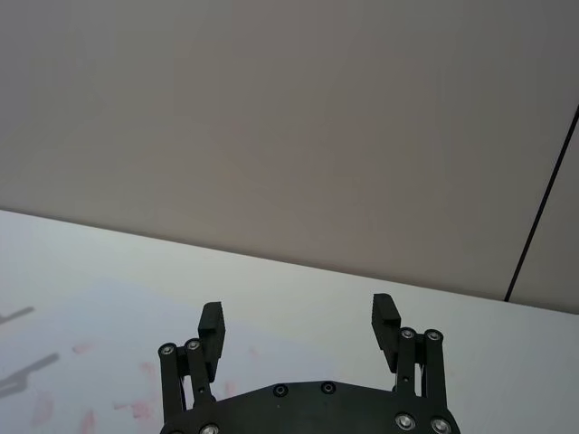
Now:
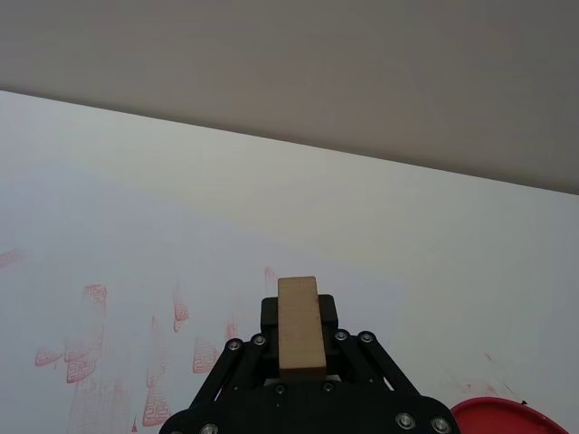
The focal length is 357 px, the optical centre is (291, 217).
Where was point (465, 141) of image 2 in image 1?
[370, 260]
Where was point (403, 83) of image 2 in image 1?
[327, 225]
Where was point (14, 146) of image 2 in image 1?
[70, 270]
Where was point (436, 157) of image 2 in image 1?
[354, 270]
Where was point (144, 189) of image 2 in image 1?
[160, 299]
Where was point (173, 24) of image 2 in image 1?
[179, 186]
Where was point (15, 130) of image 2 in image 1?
[69, 258]
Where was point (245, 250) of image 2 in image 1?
[226, 338]
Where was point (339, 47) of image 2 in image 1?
[286, 204]
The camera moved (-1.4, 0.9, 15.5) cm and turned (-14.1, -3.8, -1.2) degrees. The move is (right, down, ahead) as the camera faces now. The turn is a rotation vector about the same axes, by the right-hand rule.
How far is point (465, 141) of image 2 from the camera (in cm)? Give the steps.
Match in image 1: (370, 260)
Lens distortion: small
Without the rotation = (370, 260) rotated by (14.1, 3.8, 1.2) degrees = (395, 174)
Disparity in x = 395 - 465 = -70 px
Pixels from centre = 395 - 291 = 104 px
Depth = (focal length · move right - pixels from centre · move ahead) / disparity = (357 · (-1.4) - 104 · 15.5) / (-70) = (-499.8 - 1612) / (-70) = -2111.8 / (-70) = 30.2 cm
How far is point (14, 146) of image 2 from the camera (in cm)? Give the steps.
Match in image 1: (70, 270)
Lens distortion: small
Without the rotation = (70, 270) rotated by (14.1, 3.8, 1.2) degrees = (102, 177)
Disparity in x = 102 - 14 = 88 px
Pixels from centre = 102 - 291 = -189 px
Depth = (focal length · move right - pixels from centre · move ahead) / disparity = (357 · (-1.4) - (-189) · 15.5) / 88 = (-499.8 - (-2929.5)) / 88 = 2429.7 / 88 = 27.6 cm
